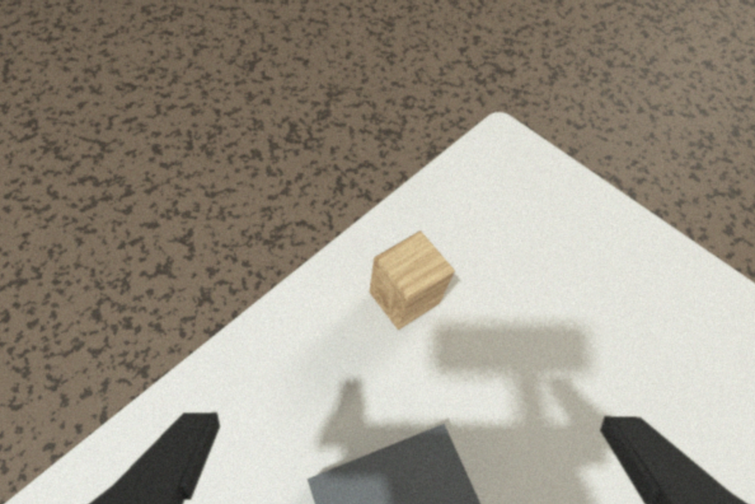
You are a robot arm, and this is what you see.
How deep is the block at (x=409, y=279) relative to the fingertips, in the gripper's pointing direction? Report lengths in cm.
Still 13.2 centimetres.
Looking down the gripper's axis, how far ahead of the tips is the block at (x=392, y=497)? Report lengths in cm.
6.0 centimetres more.
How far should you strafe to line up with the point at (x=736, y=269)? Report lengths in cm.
23.5 centimetres to the right or so.
